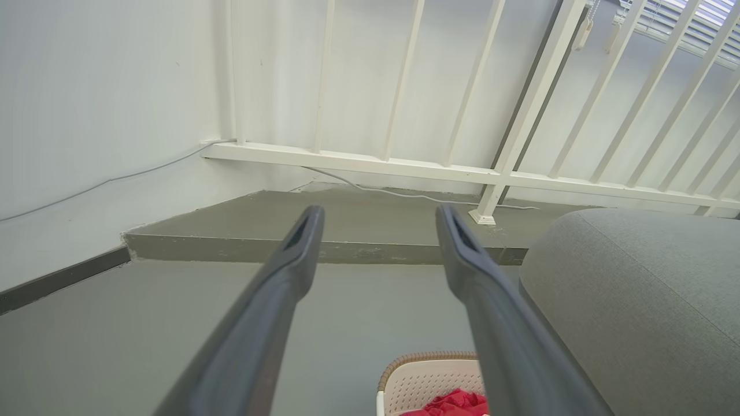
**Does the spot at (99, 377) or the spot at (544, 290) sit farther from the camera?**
spot at (544, 290)

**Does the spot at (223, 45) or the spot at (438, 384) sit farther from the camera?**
spot at (223, 45)

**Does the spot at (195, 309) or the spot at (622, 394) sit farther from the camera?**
spot at (195, 309)

